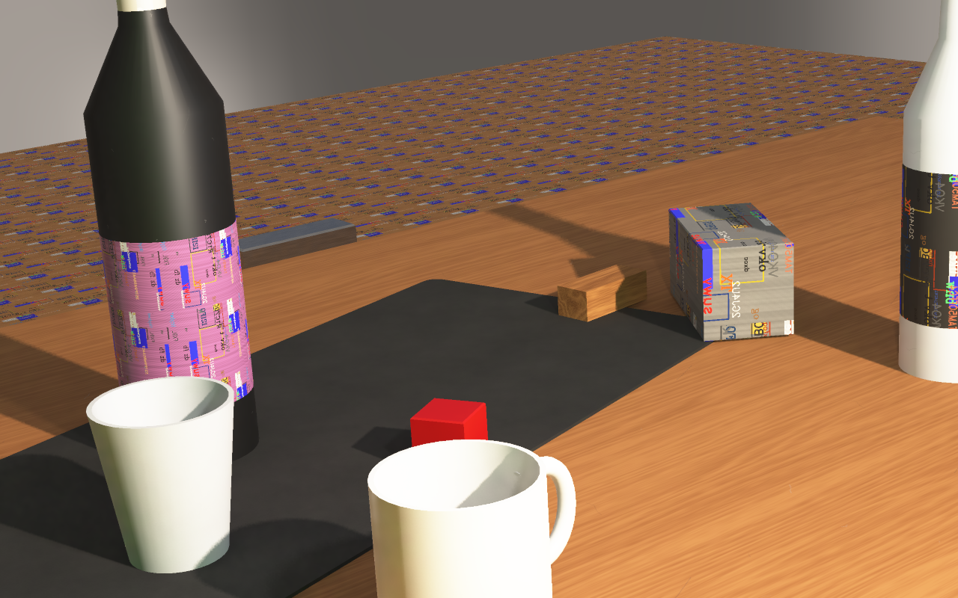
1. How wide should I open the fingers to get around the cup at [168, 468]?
Approx. 69 mm
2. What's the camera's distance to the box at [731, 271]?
Approx. 1205 mm
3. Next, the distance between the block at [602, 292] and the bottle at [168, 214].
Approx. 428 mm
